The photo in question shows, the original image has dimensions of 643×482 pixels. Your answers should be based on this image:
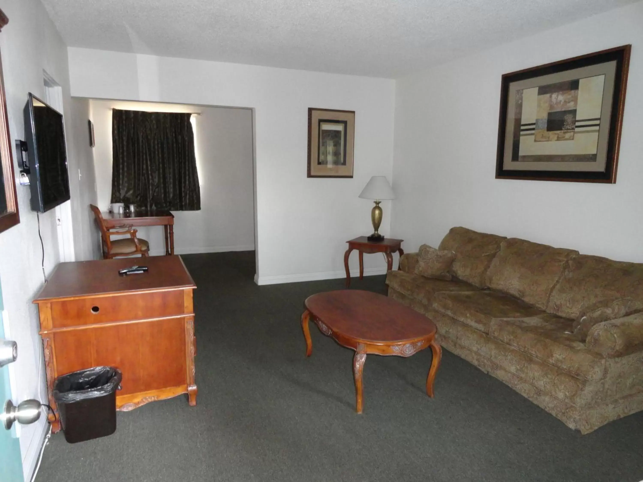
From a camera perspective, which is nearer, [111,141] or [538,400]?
[538,400]

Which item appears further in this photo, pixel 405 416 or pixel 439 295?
pixel 439 295

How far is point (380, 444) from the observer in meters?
2.13

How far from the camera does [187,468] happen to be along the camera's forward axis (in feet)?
6.37

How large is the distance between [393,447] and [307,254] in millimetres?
3136

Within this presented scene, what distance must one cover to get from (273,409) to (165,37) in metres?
3.05

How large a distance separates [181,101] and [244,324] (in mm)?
2356

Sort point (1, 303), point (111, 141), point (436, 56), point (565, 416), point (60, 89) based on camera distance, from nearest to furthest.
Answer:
point (1, 303) → point (565, 416) → point (60, 89) → point (436, 56) → point (111, 141)

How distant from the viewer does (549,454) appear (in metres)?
2.05

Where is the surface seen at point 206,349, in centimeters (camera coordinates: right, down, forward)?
(-88, 82, 320)

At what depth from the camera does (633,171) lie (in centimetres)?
272

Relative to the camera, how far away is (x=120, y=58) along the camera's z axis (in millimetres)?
3986

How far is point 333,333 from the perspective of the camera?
8.16ft

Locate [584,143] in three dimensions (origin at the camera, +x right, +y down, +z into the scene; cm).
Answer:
(187, -69, 298)

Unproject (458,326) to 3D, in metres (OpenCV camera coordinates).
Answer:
(0.98, 0.61, 3.00)

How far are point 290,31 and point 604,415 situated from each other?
330 centimetres

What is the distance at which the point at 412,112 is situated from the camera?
4.79m

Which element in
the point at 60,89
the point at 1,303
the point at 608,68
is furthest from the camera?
the point at 60,89

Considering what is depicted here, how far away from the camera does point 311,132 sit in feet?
15.7

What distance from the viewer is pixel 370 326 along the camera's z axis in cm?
250

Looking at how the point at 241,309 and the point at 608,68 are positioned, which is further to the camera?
the point at 241,309

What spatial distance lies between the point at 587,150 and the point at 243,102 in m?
3.22

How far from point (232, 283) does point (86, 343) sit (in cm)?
282
